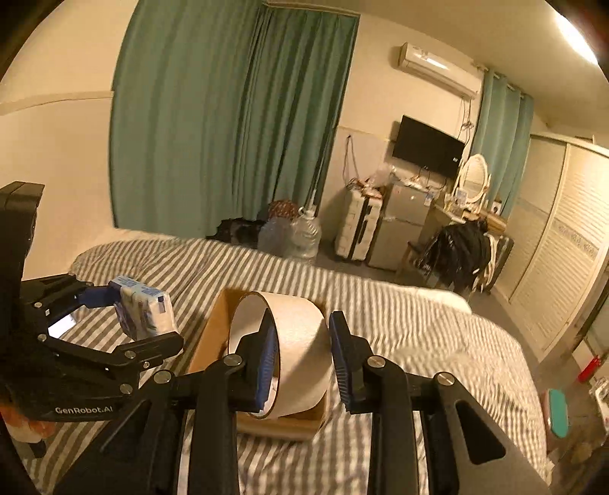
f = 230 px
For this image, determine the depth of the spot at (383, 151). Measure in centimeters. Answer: 198.3 centimeters.
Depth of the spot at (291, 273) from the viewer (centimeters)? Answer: 60.0 centimeters.
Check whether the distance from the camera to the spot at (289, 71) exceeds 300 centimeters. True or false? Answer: False.
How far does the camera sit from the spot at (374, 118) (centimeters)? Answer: 186.2 centimeters.
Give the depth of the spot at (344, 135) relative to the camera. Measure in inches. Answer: 77.8 inches.
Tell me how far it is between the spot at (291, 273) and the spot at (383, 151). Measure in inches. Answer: 74.6 inches.
